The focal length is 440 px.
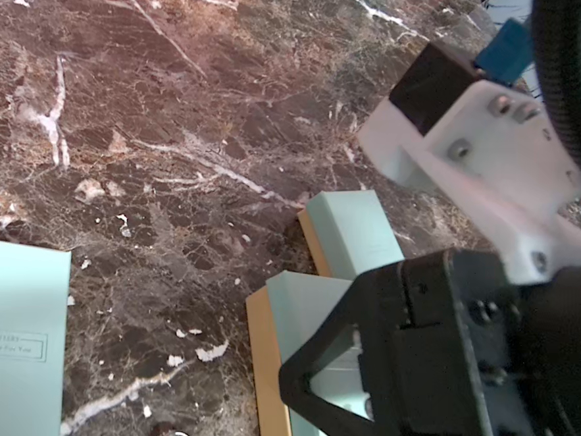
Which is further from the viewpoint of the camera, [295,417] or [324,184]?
[324,184]

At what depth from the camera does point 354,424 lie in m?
0.175

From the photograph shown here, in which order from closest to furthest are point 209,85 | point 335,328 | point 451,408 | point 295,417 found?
point 451,408 < point 335,328 < point 295,417 < point 209,85

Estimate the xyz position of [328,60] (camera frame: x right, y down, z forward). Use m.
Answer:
(0.027, -0.131, 0.428)

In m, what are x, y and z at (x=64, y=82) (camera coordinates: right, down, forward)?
(-0.129, -0.075, 0.234)

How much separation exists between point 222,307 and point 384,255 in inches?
4.42

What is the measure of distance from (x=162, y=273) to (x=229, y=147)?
0.106 metres

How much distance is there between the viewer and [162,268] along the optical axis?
229 mm

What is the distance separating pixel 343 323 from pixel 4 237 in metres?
0.150

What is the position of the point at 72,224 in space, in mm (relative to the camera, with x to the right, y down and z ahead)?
(-108, 3, 203)

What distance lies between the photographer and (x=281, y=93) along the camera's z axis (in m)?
0.364

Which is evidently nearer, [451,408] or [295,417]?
[451,408]

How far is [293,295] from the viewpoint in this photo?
0.240m

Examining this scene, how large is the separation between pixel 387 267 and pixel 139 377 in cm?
11.9

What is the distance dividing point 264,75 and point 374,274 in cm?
23.8

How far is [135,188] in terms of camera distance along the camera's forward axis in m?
0.238

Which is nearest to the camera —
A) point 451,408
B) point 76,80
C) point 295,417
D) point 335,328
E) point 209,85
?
point 451,408

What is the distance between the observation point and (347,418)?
0.179 meters

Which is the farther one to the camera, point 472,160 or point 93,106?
point 93,106

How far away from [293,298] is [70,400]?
0.120 metres

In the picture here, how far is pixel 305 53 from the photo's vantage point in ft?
1.343

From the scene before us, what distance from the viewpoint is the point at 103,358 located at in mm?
188

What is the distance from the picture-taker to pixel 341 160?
37.4 cm
